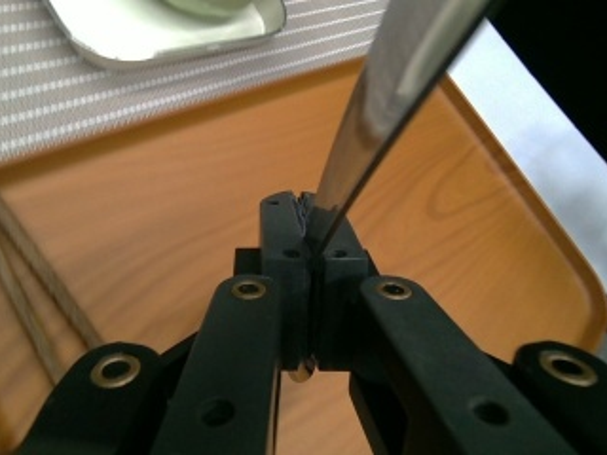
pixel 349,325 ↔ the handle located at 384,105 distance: 4 centimetres
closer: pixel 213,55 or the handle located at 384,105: the handle located at 384,105
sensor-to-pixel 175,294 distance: 18 centimetres
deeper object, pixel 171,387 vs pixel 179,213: pixel 179,213
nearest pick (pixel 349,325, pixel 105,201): pixel 349,325
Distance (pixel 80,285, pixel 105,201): 4 centimetres
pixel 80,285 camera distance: 16 centimetres
